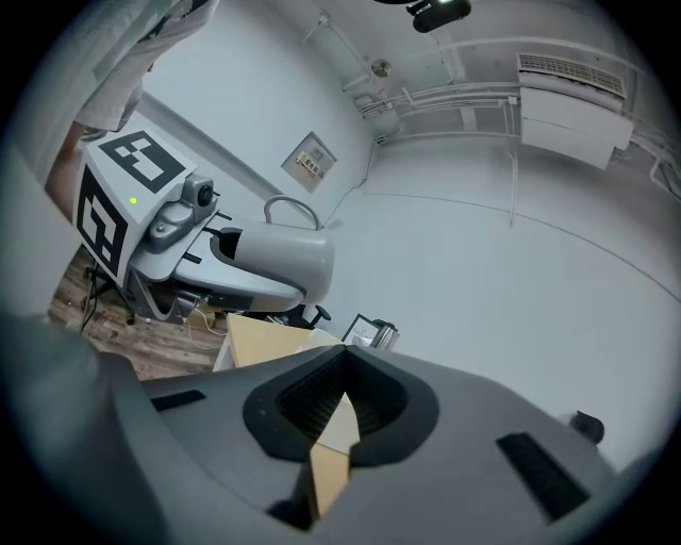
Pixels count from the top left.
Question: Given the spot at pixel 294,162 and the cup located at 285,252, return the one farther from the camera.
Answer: the spot at pixel 294,162

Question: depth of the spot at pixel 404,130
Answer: 1.50 m

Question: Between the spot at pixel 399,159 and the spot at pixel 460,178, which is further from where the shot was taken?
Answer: the spot at pixel 399,159

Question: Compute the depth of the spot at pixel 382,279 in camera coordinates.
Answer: 1.26 m

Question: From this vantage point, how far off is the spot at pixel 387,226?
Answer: 1.42 m

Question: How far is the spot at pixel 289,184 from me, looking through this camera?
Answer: 1.43 m

